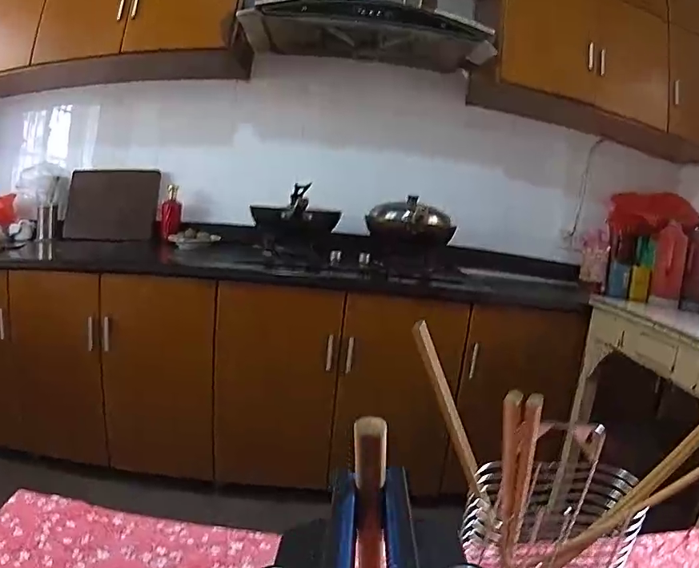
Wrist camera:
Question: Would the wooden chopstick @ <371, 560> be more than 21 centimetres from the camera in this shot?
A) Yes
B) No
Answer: B

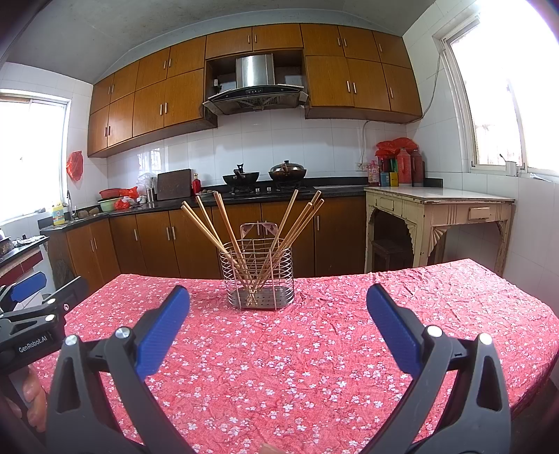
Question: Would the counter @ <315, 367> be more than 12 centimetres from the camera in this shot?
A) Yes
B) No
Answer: A

